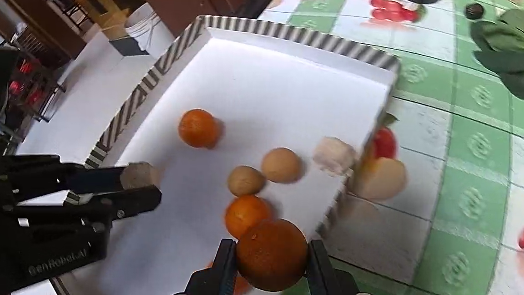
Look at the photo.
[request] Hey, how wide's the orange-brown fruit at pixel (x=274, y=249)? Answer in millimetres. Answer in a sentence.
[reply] A grasp on the orange-brown fruit at pixel (x=274, y=249) requires a jaw opening of about 28mm.
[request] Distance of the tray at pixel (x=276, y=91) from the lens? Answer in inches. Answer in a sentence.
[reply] The z-distance from the camera to the tray at pixel (x=276, y=91) is 10in.
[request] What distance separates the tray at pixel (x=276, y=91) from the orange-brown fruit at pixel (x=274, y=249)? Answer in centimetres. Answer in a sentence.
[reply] The vector from the tray at pixel (x=276, y=91) to the orange-brown fruit at pixel (x=274, y=249) has a length of 18cm.
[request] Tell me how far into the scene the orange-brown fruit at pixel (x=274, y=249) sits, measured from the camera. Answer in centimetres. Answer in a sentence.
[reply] The distance between the lens and the orange-brown fruit at pixel (x=274, y=249) is 10cm.
